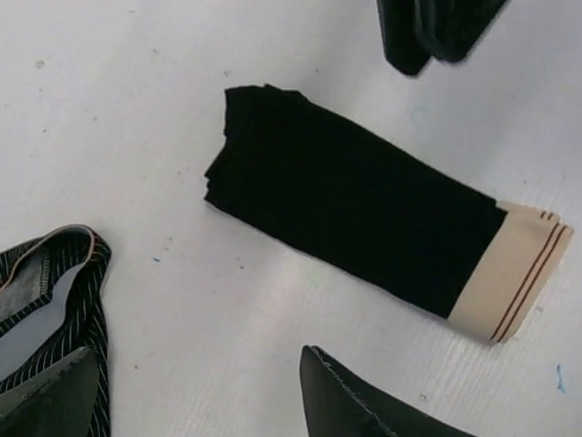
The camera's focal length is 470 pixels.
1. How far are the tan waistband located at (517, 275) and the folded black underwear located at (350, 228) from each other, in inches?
~4.0 inches
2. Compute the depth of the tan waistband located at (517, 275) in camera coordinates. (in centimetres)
~27.3 centimetres
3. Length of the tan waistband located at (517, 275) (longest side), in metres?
~0.084 metres
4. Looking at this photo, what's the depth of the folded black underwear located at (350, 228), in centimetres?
~31.0 centimetres
